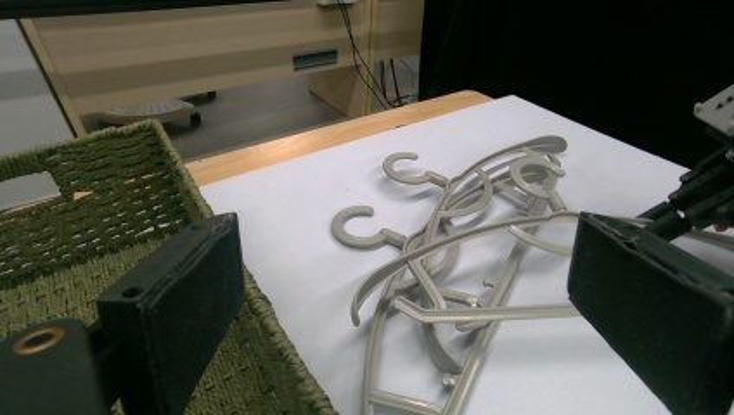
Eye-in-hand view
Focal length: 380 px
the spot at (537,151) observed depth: 53.6 cm.
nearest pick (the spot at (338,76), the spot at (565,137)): The spot at (565,137).
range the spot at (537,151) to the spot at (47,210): 56.3 cm.
